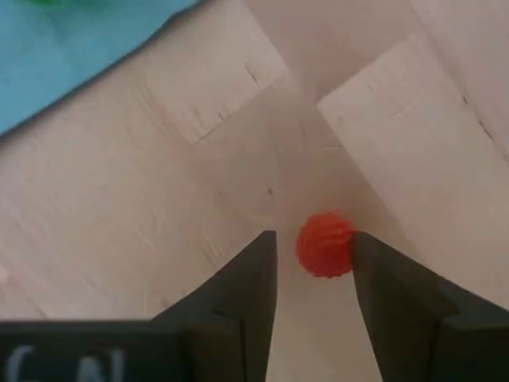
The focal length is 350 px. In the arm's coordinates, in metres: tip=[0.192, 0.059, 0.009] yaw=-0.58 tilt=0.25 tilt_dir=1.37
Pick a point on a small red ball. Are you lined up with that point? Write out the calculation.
Small red ball: at (325, 244)
Where the gripper would land: (322, 244)
Offset right in the picture ~ 0.001 m
Offset up in the picture ~ -0.001 m
Picture right, in the arm's axes = (cos(yaw), sin(yaw)) = (cos(-0.58), sin(-0.58)) = (0.836, -0.548)
Picture up, in the arm's axes = (-sin(yaw), cos(yaw)) = (0.548, 0.836)
Move = offset right * picture right + offset up * picture up = 0.001 * (0.836, -0.548) + (-0.001) * (0.548, 0.836) = (0.000, -0.001) m
Goal = tip + move = (0.192, 0.059) + (0.000, -0.001) = (0.192, 0.058) m
Distance to move = sqrt(0.000**2 + (-0.001)**2) = 0.001 m
Lined up (within 0.02 m)? 0.001 < 0.02, so yes
